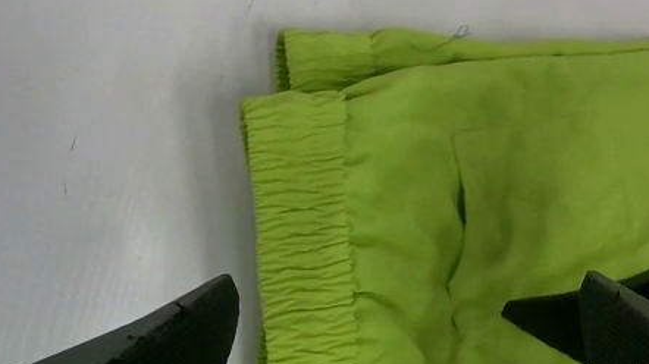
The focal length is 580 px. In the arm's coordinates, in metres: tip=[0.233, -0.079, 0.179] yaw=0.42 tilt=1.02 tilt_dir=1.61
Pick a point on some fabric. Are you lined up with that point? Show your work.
Fabric: pixel (442, 178)
Spot straight below the gripper: (259, 262)
Gap right in the picture ≈ 0.114 m
Gap up in the picture ≈ 0.044 m
Picture right, in the arm's axes = (cos(yaw), sin(yaw)) = (cos(0.42), sin(0.42)) = (0.913, 0.408)
Picture up, in the arm's axes = (-sin(yaw), cos(yaw)) = (-0.408, 0.913)
Move = gap right × picture right + gap up × picture up = 0.114 × (0.913, 0.408) + 0.044 × (-0.408, 0.913) = (0.086, 0.087) m
Goal = tip + move = (0.233, -0.079) + (0.086, 0.087) = (0.319, 0.008) m
Length of the move = √(0.086² + 0.087²) = 0.122 m
Lined up (within 0.02 m)? 0.122 ≥ 0.02, so no
